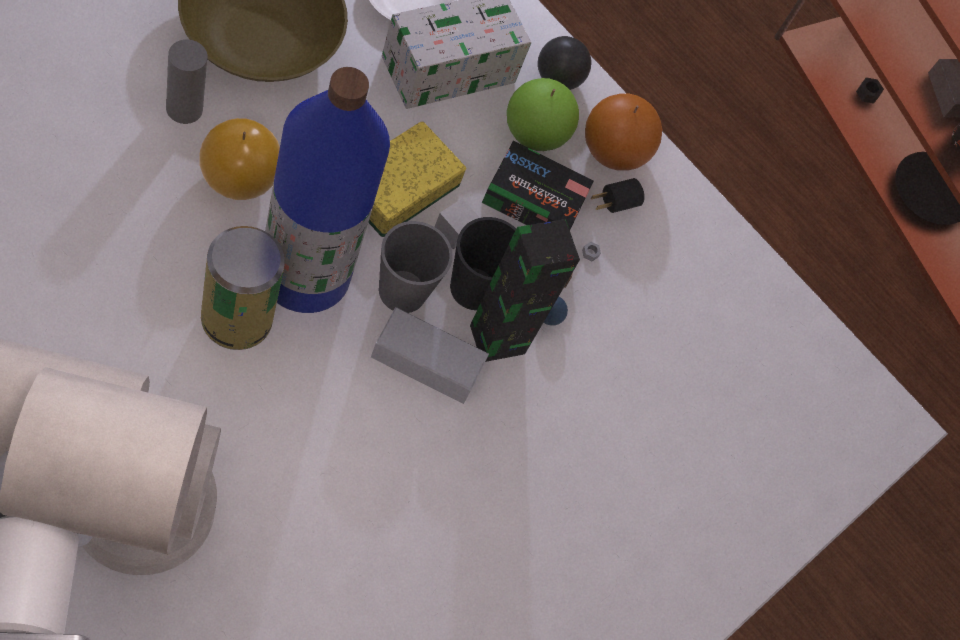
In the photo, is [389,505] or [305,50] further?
[305,50]

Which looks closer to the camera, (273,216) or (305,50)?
(273,216)

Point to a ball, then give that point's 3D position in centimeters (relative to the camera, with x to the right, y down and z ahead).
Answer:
(565, 61), at (8.8, -26.7, 149.6)

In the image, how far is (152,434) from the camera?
851mm

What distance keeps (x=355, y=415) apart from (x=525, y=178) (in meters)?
0.30

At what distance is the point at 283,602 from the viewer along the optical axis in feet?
4.06

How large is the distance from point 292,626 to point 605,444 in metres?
0.34

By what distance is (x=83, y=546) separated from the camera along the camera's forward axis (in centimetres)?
121.2

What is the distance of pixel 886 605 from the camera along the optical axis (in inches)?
85.00

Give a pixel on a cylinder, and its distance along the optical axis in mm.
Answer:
(186, 81), 1362 mm

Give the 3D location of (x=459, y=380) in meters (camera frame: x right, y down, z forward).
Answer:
(-0.019, 0.056, 1.328)

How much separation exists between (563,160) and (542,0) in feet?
3.60

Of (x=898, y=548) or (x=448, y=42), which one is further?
(x=898, y=548)

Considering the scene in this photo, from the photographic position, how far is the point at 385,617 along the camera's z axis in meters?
1.25

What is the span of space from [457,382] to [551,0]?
136.3 centimetres

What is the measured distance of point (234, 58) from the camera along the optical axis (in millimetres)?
1466

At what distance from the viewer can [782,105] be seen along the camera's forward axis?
2.54 m

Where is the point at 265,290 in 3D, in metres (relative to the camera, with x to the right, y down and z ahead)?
(-0.183, -0.025, 1.233)

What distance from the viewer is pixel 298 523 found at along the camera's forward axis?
4.169 feet
